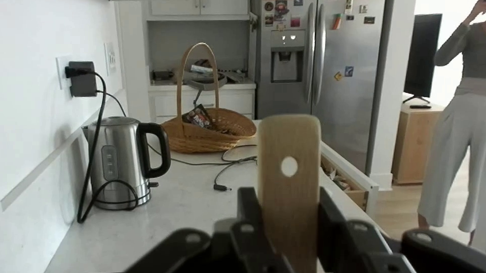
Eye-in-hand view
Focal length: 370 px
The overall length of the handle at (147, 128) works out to 12 cm.
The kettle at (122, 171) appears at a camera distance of 80 cm.
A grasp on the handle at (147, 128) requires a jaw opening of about 6 cm.
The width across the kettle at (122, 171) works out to 17 cm.
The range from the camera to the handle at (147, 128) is 82 cm.
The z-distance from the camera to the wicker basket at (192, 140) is 116 cm.
